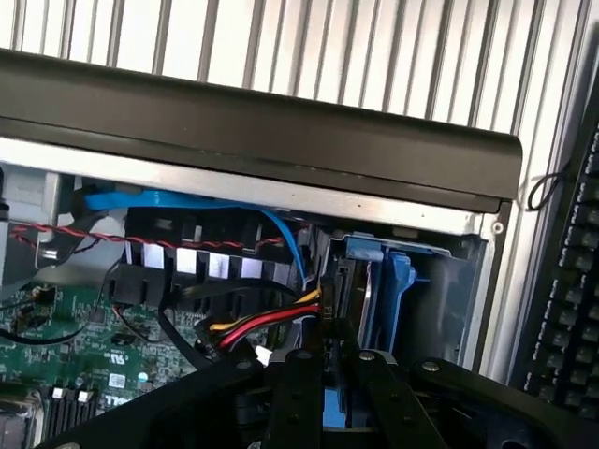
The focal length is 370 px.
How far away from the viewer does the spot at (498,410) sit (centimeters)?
8.5 cm, roughly.
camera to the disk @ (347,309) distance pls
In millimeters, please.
180 mm, roughly.
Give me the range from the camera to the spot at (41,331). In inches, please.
Looks like 12.3 in.
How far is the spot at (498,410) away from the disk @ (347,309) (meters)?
Around 0.098 m, point to point.
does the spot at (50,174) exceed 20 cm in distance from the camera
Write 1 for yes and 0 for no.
0
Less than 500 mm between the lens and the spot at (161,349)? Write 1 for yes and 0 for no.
1
